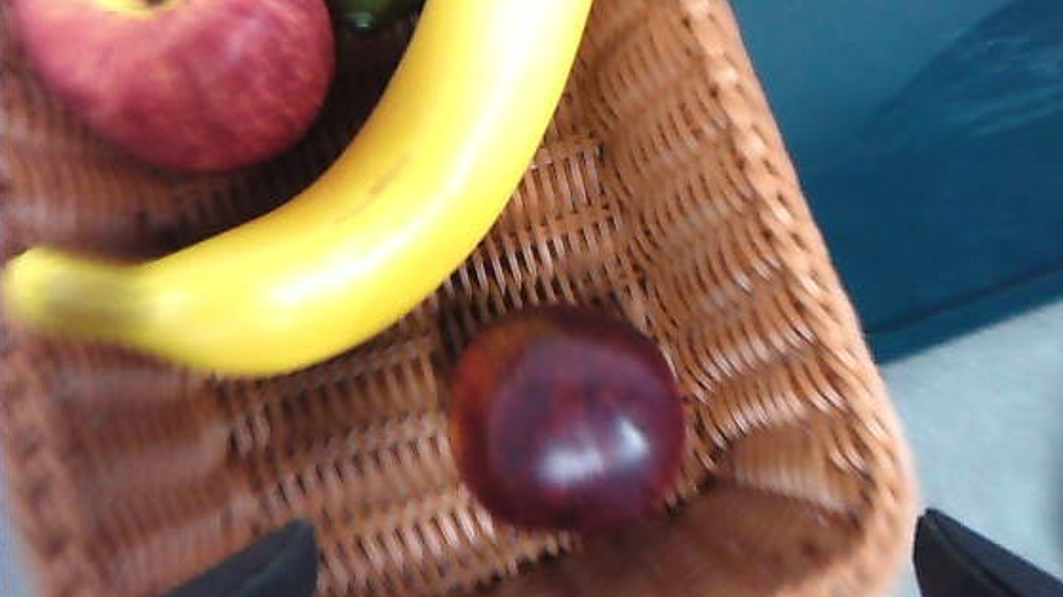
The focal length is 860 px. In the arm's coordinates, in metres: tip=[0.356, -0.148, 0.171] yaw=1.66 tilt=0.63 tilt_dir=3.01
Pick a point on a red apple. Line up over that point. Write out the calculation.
Red apple: at (168, 18)
Going straight down, the gripper lands at: (565, 545)
Error right in the image: about -0.094 m
Error up in the image: about 0.117 m
Image right, in the arm's axes = (cos(yaw), sin(yaw)) = (cos(1.66), sin(1.66)) = (-0.089, 0.996)
Image up, in the arm's axes = (-sin(yaw), cos(yaw)) = (-0.996, -0.089)
Move = error right * image right + error up * image up = -0.094 * (-0.089, 0.996) + 0.117 * (-0.996, -0.089) = (-0.108, -0.104) m
Target = tip + move = (0.356, -0.148) + (-0.108, -0.104) = (0.248, -0.252) m
Distance to move = sqrt((-0.108)^2 + (-0.104)^2) = 0.150 m
Already lined up (within 0.02 m)? 0.150 >= 0.02, so no
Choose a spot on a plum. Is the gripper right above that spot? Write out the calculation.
Plum: at (563, 419)
Going straight down, the gripper lands at: (565, 545)
Error right in the image: about -0.001 m
Error up in the image: about 0.028 m
Image right, in the arm's axes = (cos(yaw), sin(yaw)) = (cos(1.66), sin(1.66)) = (-0.089, 0.996)
Image up, in the arm's axes = (-sin(yaw), cos(yaw)) = (-0.996, -0.089)
Move = error right * image right + error up * image up = -0.001 * (-0.089, 0.996) + 0.028 * (-0.996, -0.089) = (-0.028, -0.003) m
Target = tip + move = (0.356, -0.148) + (-0.028, -0.003) = (0.328, -0.151) m
Distance to move = sqrt((-0.028)^2 + (-0.003)^2) = 0.028 m
Lined up (within 0.02 m)? 0.028 >= 0.02, so no
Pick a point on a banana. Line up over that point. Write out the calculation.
Banana: at (375, 200)
Going straight down, the gripper lands at: (565, 545)
Error right in the image: about -0.050 m
Error up in the image: about 0.086 m
Image right, in the arm's axes = (cos(yaw), sin(yaw)) = (cos(1.66), sin(1.66)) = (-0.089, 0.996)
Image up, in the arm's axes = (-sin(yaw), cos(yaw)) = (-0.996, -0.089)
Move = error right * image right + error up * image up = -0.050 * (-0.089, 0.996) + 0.086 * (-0.996, -0.089) = (-0.081, -0.057) m
Target = tip + move = (0.356, -0.148) + (-0.081, -0.057) = (0.275, -0.205) m
Distance to move = sqrt((-0.081)^2 + (-0.057)^2) = 0.099 m
Already lined up (within 0.02 m)? 0.099 >= 0.02, so no
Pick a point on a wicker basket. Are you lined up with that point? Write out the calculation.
Wicker basket: at (795, 331)
Going straight down, the gripper lands at: (565, 545)
Error right in the image: about 0.061 m
Error up in the image: about 0.056 m
Image right, in the arm's axes = (cos(yaw), sin(yaw)) = (cos(1.66), sin(1.66)) = (-0.089, 0.996)
Image up, in the arm's axes = (-sin(yaw), cos(yaw)) = (-0.996, -0.089)
Move = error right * image right + error up * image up = 0.061 * (-0.089, 0.996) + 0.056 * (-0.996, -0.089) = (-0.061, 0.056) m
Target = tip + move = (0.356, -0.148) + (-0.061, 0.056) = (0.295, -0.092) m
Distance to move = sqrt((-0.061)^2 + 0.056^2) = 0.083 m
Lined up (within 0.02 m)? 0.083 >= 0.02, so no
